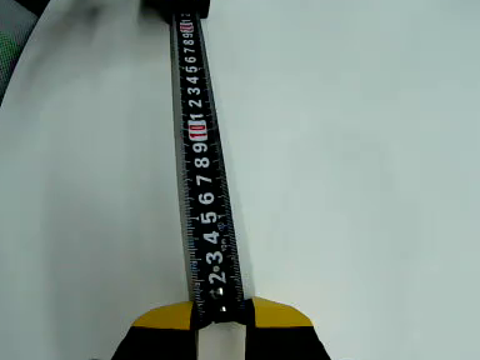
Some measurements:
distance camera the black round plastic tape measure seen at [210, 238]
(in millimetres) 116
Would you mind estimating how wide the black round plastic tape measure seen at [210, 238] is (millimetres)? 21
